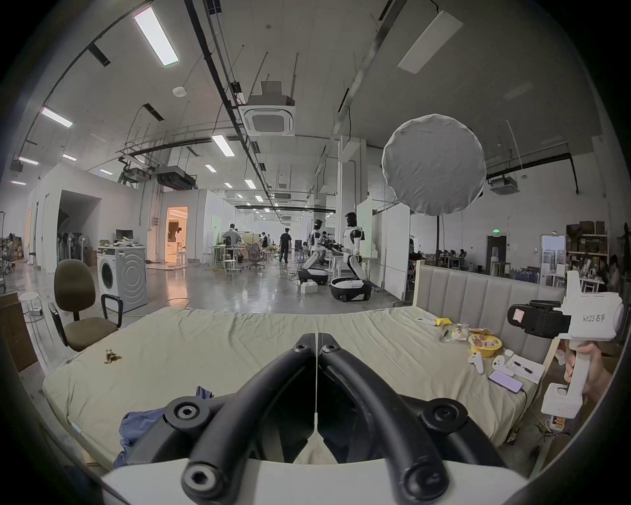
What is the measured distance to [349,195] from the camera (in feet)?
20.85

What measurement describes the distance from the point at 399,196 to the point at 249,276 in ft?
15.61

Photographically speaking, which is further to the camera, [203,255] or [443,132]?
[203,255]

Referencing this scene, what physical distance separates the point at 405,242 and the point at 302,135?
577.5 centimetres

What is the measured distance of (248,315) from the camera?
1127 mm

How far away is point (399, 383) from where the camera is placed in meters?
0.52

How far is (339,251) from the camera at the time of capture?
119.82 inches

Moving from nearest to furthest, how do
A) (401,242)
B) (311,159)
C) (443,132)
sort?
(443,132), (401,242), (311,159)

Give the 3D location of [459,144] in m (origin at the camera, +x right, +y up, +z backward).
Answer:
(0.987, 0.752, -0.890)

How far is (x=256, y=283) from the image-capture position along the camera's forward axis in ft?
14.29

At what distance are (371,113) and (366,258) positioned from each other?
4.44 m

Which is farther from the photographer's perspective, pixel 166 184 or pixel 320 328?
pixel 166 184

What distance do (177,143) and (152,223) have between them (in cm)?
353.9

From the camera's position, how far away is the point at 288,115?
277.6 centimetres

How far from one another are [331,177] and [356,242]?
558.2 centimetres

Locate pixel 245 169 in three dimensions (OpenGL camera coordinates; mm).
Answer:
(-2892, 3485, -6901)

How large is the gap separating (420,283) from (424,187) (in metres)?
0.77

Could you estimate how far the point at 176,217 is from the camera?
613.0 cm

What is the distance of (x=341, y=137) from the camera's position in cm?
606.3

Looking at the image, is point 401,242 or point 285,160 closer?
point 401,242

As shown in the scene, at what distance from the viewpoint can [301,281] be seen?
419.6cm

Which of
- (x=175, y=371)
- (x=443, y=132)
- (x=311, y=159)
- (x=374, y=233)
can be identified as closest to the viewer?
(x=175, y=371)

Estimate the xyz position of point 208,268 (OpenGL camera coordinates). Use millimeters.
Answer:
(-3651, -526, -5708)
